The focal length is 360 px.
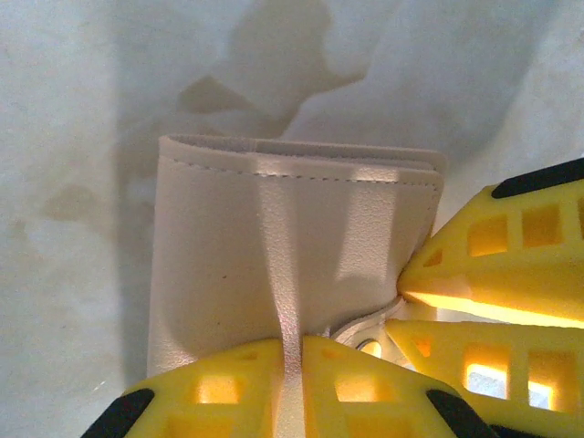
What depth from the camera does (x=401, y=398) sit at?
2.46 inches

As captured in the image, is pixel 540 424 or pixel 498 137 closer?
pixel 540 424

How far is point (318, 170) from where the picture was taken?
7.5 centimetres

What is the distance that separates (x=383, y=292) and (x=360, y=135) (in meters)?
0.042

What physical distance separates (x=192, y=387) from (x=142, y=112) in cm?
5.6

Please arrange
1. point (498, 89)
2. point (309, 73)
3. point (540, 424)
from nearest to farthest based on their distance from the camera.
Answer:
point (540, 424)
point (309, 73)
point (498, 89)

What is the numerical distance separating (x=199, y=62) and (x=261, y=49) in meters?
0.014

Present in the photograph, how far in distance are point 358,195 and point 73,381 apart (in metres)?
0.083

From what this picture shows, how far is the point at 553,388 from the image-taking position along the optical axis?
68mm

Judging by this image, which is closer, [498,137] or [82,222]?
[82,222]

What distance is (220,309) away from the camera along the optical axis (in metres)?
0.078

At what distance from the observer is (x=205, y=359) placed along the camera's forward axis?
0.247 ft

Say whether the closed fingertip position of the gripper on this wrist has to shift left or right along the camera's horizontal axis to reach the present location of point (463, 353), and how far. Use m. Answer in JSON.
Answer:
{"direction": "right", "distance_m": 0.038}

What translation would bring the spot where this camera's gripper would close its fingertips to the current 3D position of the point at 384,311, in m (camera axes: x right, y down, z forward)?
(0.025, -0.010, 0.002)

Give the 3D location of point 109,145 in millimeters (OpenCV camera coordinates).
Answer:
(-37, -16, 74)

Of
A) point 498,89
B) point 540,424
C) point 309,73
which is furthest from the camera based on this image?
point 498,89

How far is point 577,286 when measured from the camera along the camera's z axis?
7.7cm

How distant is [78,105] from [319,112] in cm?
5.3

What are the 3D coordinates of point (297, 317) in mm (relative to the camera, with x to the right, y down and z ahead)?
(3, 23, 86)

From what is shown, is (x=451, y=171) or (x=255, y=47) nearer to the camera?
(x=255, y=47)

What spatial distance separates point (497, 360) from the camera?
75 millimetres

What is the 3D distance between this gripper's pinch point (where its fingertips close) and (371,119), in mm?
65

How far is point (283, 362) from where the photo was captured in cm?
8.5

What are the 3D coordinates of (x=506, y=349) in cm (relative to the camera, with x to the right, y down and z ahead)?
(4.5, 2.6, 7.3)

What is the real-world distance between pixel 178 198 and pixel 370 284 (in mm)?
51

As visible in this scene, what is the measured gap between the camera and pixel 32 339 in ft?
0.266

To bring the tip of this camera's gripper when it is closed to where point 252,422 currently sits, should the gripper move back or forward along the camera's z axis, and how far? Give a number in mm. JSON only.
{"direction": "back", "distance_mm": 39}
